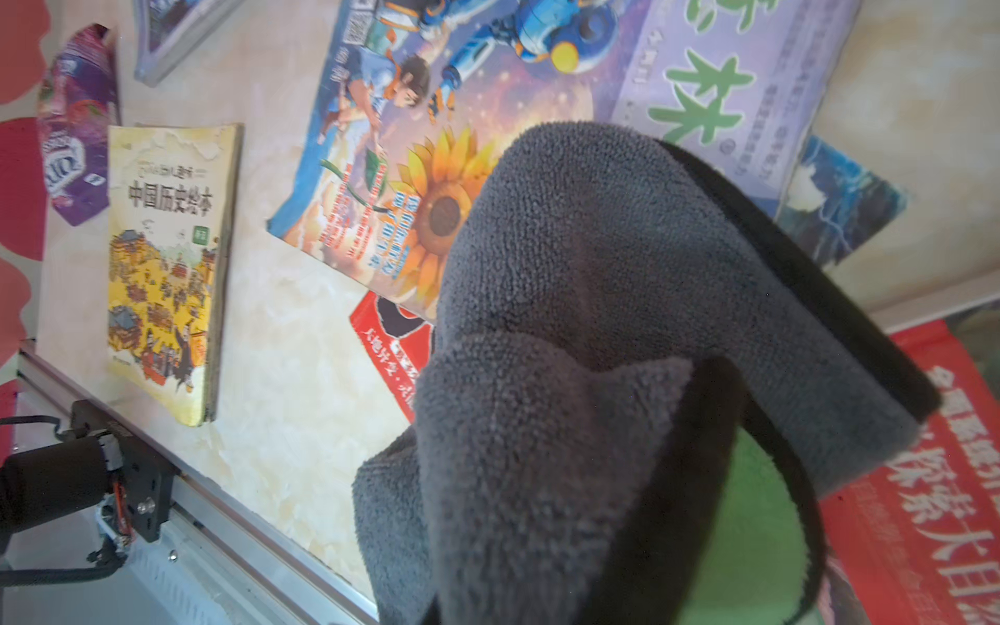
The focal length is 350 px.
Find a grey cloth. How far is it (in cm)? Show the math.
Pixel: (637, 261)
Edge pixels: (357, 475), (767, 265)
Apparent size = √((767 - 357)² + (475 - 265)²) = 461 px
Real size ≈ 12.9 cm
Depth = focal length · real size / apparent size = 350 · 12.9 / 461 = 9.8 cm
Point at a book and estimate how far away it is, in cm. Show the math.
Pixel: (172, 167)
Edge pixels: (173, 415), (175, 128)
Apparent size = √((175 - 173)² + (415 - 128)²) = 287 px
Real size ≈ 24.0 cm
Depth = focal length · real size / apparent size = 350 · 24.0 / 287 = 29.3 cm
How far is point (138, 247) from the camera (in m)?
0.343
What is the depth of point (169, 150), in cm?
32.2
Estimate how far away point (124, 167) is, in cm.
34.7
